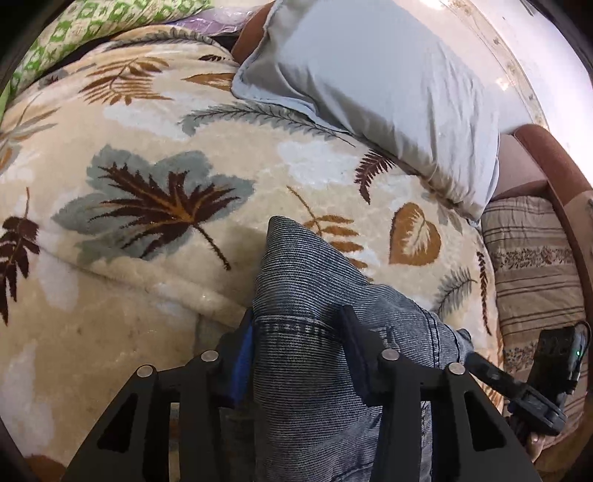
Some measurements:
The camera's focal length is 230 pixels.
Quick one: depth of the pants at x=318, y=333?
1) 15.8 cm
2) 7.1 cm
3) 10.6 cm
3) 10.6 cm
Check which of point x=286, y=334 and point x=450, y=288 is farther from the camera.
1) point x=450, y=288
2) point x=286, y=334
1) point x=450, y=288
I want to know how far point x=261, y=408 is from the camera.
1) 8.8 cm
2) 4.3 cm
1) 8.8 cm
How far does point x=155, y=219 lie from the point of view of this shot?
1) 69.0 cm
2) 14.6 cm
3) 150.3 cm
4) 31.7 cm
2) 14.6 cm
